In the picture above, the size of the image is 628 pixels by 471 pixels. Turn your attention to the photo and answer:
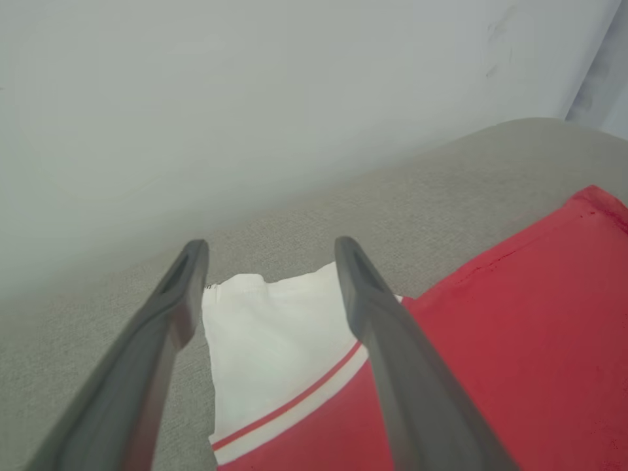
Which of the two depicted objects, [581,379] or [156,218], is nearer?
[581,379]

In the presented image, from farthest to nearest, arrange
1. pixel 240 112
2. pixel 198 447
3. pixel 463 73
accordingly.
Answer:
pixel 463 73 → pixel 240 112 → pixel 198 447

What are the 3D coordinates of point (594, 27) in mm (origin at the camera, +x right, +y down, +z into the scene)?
(695, -514, 787)

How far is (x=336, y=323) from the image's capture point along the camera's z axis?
0.255m

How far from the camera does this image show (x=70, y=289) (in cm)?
30.4

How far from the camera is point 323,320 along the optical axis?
10.11 inches

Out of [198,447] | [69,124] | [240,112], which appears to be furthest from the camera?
[240,112]

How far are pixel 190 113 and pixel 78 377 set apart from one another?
12.99 inches

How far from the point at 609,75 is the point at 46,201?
4.565ft

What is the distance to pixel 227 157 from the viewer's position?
0.478 metres

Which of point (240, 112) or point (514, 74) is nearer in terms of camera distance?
point (240, 112)

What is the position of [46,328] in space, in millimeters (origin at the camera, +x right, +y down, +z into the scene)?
(-239, 84, 265)

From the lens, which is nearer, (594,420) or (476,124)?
(594,420)

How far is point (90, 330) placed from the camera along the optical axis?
0.854 feet

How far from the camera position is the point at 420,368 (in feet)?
0.214

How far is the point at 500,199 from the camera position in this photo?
0.384 m

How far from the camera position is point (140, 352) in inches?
2.59

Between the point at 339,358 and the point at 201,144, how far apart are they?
353 millimetres

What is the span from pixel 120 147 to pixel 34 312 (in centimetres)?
21.9

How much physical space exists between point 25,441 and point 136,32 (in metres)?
0.394

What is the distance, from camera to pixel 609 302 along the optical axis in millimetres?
270

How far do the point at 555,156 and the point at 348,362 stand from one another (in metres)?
0.443

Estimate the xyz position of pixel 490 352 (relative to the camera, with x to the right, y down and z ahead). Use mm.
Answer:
(125, 83, 238)
